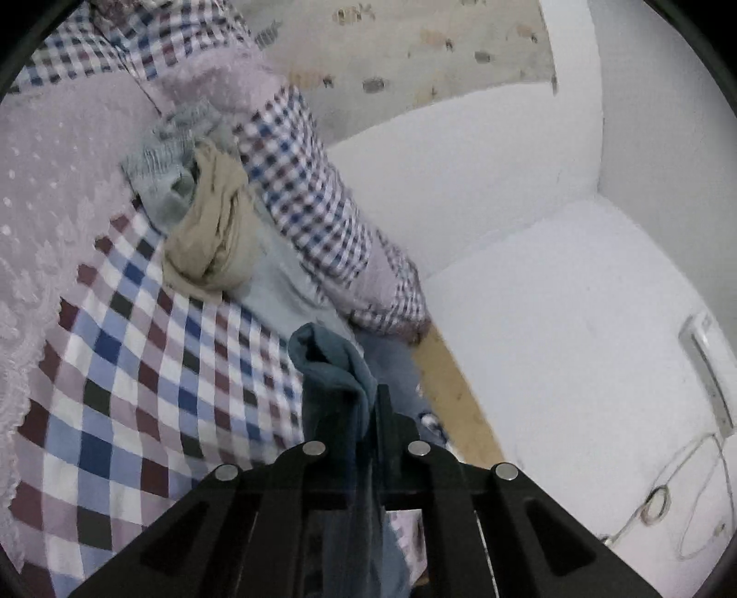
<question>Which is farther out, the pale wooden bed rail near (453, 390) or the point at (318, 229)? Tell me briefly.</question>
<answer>Farther: the pale wooden bed rail near (453, 390)</answer>
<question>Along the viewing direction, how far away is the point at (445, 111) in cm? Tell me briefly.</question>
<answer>The camera is 102.8cm from the point at (445, 111).</answer>
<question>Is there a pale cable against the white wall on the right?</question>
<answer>Yes, a looped pale cable is on the right.</answer>
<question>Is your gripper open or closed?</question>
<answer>Closed on some fabric</answer>
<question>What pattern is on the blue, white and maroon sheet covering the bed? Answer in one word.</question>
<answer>Checkered</answer>
